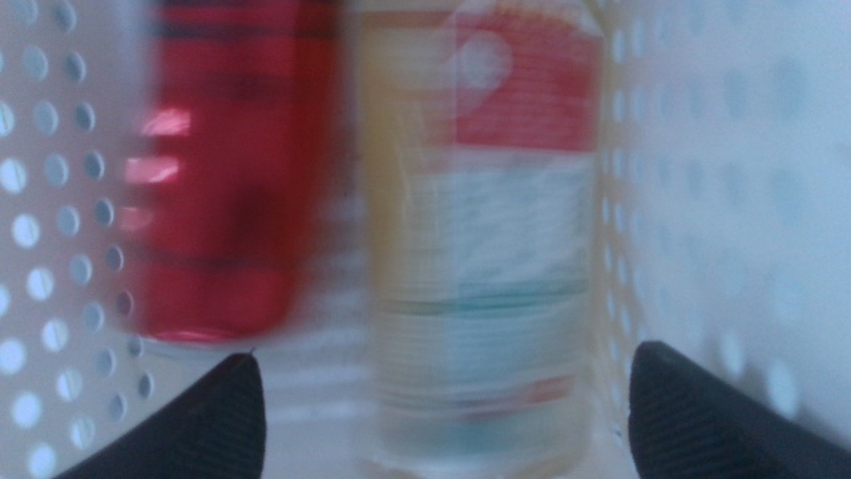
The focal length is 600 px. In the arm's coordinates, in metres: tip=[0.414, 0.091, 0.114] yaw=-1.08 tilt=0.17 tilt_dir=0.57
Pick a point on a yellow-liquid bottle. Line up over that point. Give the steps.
Yellow-liquid bottle: pixel (486, 228)
Spot straight below the gripper: (441, 292)
Gap right in the image ≈ 0.014 m
Gap up in the image ≈ 0.020 m
Image right, in the arm's axes = (cos(yaw), sin(yaw)) = (cos(-1.08), sin(-1.08)) = (0.471, -0.882)
Image up, in the arm's axes = (-sin(yaw), cos(yaw)) = (0.882, 0.471)
Move = gap right × image right + gap up × image up = 0.014 × (0.471, -0.882) + 0.020 × (0.882, 0.471) = (0.024, -0.003) m
Target = tip + move = (0.414, 0.091) + (0.024, -0.003) = (0.438, 0.088) m
Length of the move = √(0.024² + (-0.003)²) = 0.024 m
Lined up before the move (within 0.02 m)? 0.024 ≥ 0.02, so no
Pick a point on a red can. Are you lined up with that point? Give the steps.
Red can: pixel (218, 173)
Spot straight below the gripper: (441, 292)
Gap right in the image ≈ -0.067 m
Gap up in the image ≈ 0.039 m
Image right, in the arm's axes = (cos(yaw), sin(yaw)) = (cos(-1.08), sin(-1.08)) = (0.471, -0.882)
Image up, in the arm's axes = (-sin(yaw), cos(yaw)) = (0.882, 0.471)
Move = gap right × image right + gap up × image up = -0.067 × (0.471, -0.882) + 0.039 × (0.882, 0.471) = (0.003, 0.077) m
Target = tip + move = (0.414, 0.091) + (0.003, 0.077) = (0.417, 0.168) m
Length of the move = √(0.003² + 0.077²) = 0.077 m
Lined up (within 0.02 m)? 0.077 ≥ 0.02, so no
